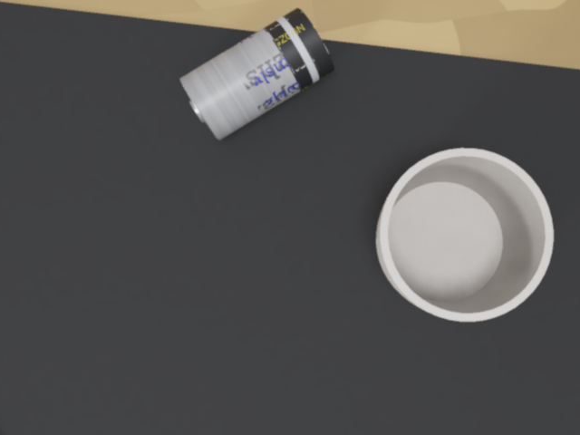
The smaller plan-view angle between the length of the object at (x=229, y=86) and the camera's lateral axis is 32°.
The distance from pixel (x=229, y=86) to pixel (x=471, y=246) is 10.4 cm.
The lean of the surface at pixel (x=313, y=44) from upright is 69°.
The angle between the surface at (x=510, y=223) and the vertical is 3°.
